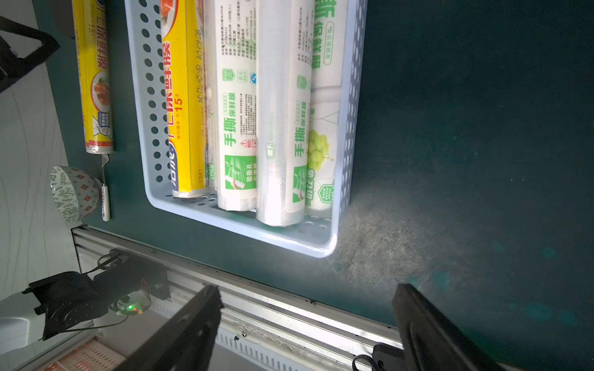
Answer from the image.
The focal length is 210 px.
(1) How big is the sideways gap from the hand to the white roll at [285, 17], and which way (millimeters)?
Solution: The left/right gap between the gripper fingers and the white roll at [285, 17] measures 17 mm left.
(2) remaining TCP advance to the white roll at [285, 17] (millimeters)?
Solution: Counting only the direction the gripper points, the white roll at [285, 17] is ahead of the jaw tips by 129 mm.
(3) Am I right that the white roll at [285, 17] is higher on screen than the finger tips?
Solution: Yes.
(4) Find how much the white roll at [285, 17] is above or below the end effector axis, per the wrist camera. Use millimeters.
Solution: In the gripper's frame, the white roll at [285, 17]'s up/down displacement from the approach line is 122 mm up.
